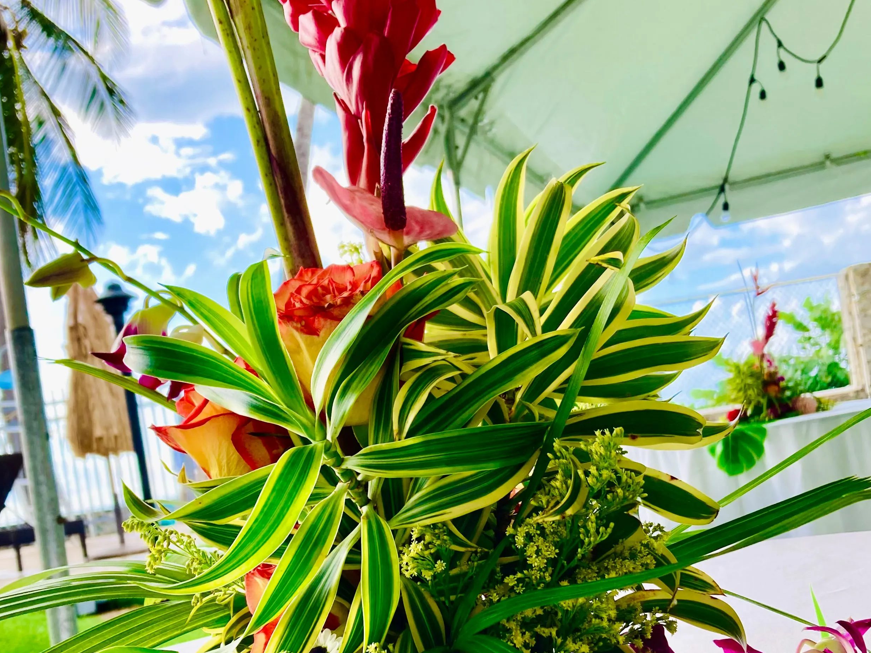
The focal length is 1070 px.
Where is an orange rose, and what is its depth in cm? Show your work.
Position in the image: (323, 317)
Edge pixels: (322, 267), (349, 423)
Size in the image = √((349 - 322)² + (423 - 267)²) = 158 px
True size ≈ 7.2 cm
Depth = focal length · true size / size in the image = 1070 · 7.2 / 158 = 48.8 cm
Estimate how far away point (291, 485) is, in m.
0.432
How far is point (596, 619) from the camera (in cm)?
47.9
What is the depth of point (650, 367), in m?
0.523
